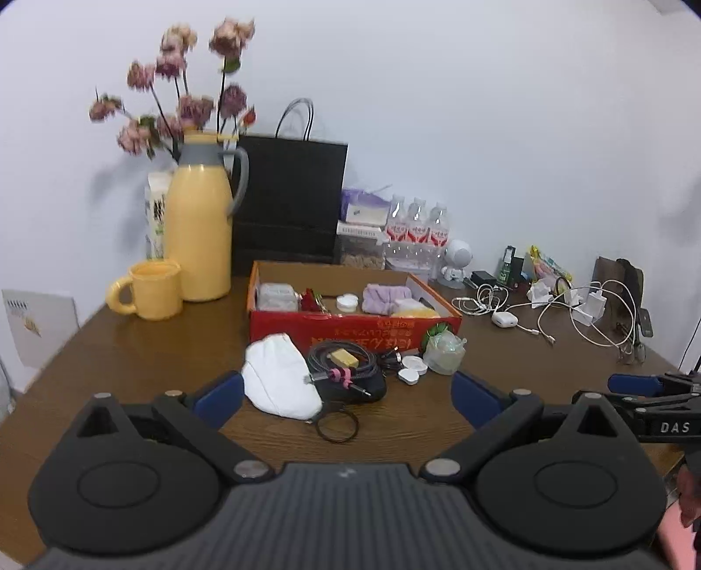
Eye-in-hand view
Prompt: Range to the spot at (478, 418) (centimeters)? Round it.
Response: It's 11 cm away.

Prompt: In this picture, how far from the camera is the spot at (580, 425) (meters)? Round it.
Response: Looks like 0.07 m.

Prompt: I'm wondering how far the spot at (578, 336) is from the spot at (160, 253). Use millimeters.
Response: 984 mm

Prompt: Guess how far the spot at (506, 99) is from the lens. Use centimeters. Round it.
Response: Its depth is about 75 cm.

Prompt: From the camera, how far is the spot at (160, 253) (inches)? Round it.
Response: 24 in, roughly.

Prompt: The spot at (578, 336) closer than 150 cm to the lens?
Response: yep

